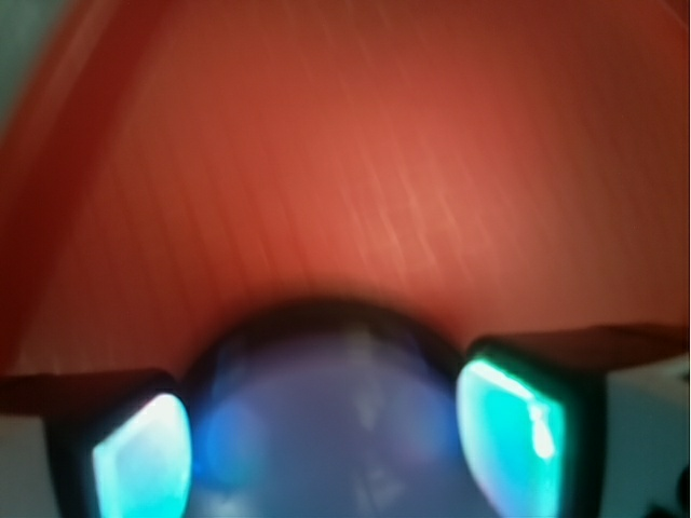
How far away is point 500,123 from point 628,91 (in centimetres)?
4.4

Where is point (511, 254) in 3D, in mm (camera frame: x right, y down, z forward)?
(52, -3, 99)

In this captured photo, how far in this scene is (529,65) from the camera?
9.6cm

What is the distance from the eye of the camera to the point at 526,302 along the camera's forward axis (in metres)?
0.100

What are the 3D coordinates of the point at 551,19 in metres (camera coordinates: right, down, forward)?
(0.066, -0.072, 0.096)

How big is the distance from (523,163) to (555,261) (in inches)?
1.17

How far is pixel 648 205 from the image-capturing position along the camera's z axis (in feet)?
0.323

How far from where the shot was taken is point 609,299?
0.100m

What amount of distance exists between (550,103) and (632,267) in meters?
0.055

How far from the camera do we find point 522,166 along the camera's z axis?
0.098 meters

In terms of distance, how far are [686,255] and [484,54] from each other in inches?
3.43

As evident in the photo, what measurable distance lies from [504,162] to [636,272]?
53mm

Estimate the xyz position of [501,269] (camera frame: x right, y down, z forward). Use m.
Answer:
(0.049, 0.001, 0.100)

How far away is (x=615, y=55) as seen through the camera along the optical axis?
3.79 inches

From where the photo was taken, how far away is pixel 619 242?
10.0 cm

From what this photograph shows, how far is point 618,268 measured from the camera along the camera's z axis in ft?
0.328

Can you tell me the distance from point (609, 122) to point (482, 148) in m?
0.041

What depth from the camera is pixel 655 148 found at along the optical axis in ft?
0.319
